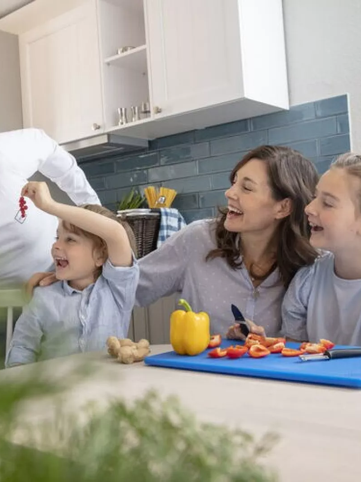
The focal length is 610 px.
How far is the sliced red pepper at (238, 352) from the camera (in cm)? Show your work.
Opposite edges: (226, 352), (247, 351)
Physical span across the view ~ 4.5 cm
Span in the image = sqrt((247 - 226)**2 + (352 - 351)**2) = 21 px
Distance from the camera = focal length * physical span / span in the image = 610 * 4.5 / 21 = 130.7 cm
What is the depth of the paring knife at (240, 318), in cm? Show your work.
Opposite edges: (231, 304), (248, 335)
Physical span across the view ~ 8.7 cm
Span in the image = sqrt((248 - 231)**2 + (335 - 304)**2) = 35 px
Distance from the camera = focal length * physical span / span in the image = 610 * 8.7 / 35 = 151.6 cm
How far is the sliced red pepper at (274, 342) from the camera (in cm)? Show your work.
Opposite edges: (264, 342), (285, 341)
Physical span across the view ~ 4.8 cm
Span in the image = sqrt((285 - 264)**2 + (342 - 341)**2) = 21 px
Distance from the camera = focal length * physical span / span in the image = 610 * 4.8 / 21 = 139.4 cm
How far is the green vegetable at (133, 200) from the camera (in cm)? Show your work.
Opposite edges: (118, 203), (145, 202)
Physical span across the view ~ 15.0 cm
Span in the image = sqrt((145 - 118)**2 + (203 - 202)**2) = 27 px
Distance from the camera = focal length * physical span / span in the image = 610 * 15.0 / 27 = 338.9 cm
